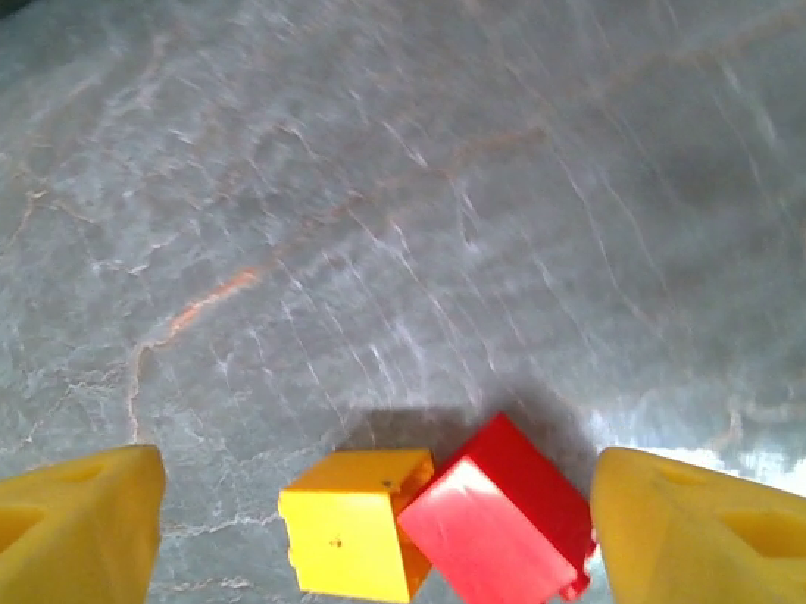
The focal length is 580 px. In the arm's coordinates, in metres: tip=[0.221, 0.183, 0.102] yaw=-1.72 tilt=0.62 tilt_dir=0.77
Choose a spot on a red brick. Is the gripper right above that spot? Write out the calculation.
Red brick: at (497, 522)
Where the gripper would land: (524, 357)
Offset right in the picture ≈ 0.002 m
Offset up in the picture ≈ -0.035 m
Picture right, in the arm's axes = (cos(yaw), sin(yaw)) = (cos(-1.72), sin(-1.72)) = (-0.149, -0.989)
Picture up, in the arm's axes = (-sin(yaw), cos(yaw)) = (0.989, -0.149)
Move = offset right × picture right + offset up × picture up = 0.002 × (-0.149, -0.989) + (-0.035) × (0.989, -0.149) = (-0.035, 0.003) m
Goal = tip + move = (0.221, 0.183) + (-0.035, 0.003) = (0.186, 0.186) m
Distance to move = √((-0.035)² + 0.003²) = 0.035 m
Lined up (within 0.02 m)? 0.035 ≥ 0.02, so no
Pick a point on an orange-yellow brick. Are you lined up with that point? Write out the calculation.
Orange-yellow brick: at (355, 529)
Where the gripper would land: (524, 357)
Offset right in the picture ≈ -0.039 m
Offset up in the picture ≈ -0.048 m
Picture right, in the arm's axes = (cos(yaw), sin(yaw)) = (cos(-1.72), sin(-1.72)) = (-0.149, -0.989)
Picture up, in the arm's axes = (-sin(yaw), cos(yaw)) = (0.989, -0.149)
Move = offset right × picture right + offset up × picture up = -0.039 × (-0.149, -0.989) + (-0.048) × (0.989, -0.149) = (-0.042, 0.046) m
Goal = tip + move = (0.221, 0.183) + (-0.042, 0.046) = (0.179, 0.229) m
Distance to move = √((-0.042)² + 0.046²) = 0.062 m
Lined up (within 0.02 m)? 0.062 ≥ 0.02, so no
